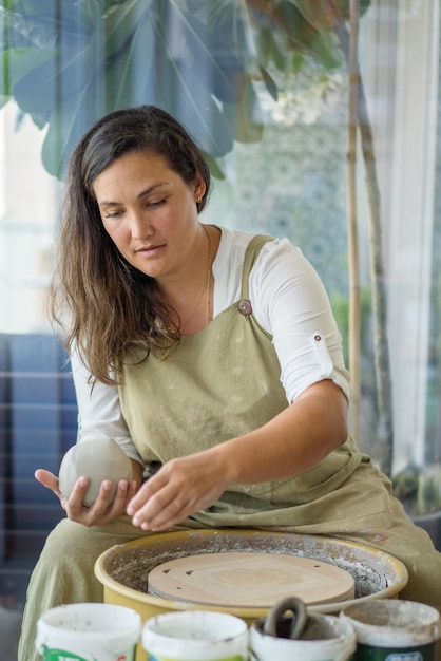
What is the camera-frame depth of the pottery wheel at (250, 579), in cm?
140.8
